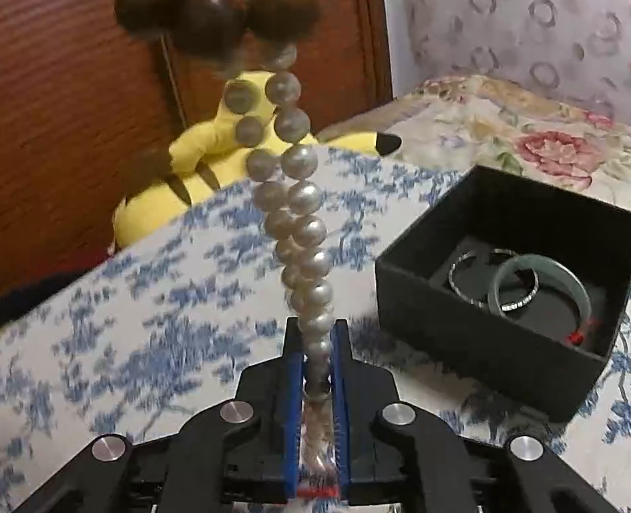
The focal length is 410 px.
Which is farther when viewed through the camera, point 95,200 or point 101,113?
point 95,200

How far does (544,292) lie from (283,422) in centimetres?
22.4

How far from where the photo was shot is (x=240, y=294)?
0.959ft

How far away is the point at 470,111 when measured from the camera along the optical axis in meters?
1.129

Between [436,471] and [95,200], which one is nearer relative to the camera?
[436,471]

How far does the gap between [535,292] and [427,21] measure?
216.4 cm

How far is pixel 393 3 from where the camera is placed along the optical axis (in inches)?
75.22

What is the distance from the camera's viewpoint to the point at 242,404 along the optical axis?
0.274 feet

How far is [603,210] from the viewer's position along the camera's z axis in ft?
0.701

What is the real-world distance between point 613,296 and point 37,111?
0.895 meters

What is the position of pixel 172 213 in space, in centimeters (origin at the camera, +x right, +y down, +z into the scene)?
(-21.4, -6.3, 58.9)

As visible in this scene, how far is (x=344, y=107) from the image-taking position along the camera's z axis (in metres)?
1.254

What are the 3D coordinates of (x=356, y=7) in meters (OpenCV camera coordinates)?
(0.132, -0.786, 1.127)

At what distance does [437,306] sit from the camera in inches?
7.69

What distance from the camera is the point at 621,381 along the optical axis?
178 millimetres

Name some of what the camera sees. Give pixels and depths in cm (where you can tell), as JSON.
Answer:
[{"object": "pearl necklace", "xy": [299, 214]}, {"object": "open black box", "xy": [506, 348], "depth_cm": 17.4}, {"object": "thin silver bangle", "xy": [473, 278]}, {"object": "green bangle", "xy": [555, 280]}]

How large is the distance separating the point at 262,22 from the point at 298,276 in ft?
0.180

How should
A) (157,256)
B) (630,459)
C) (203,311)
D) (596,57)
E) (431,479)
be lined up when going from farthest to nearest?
1. (596,57)
2. (157,256)
3. (203,311)
4. (630,459)
5. (431,479)
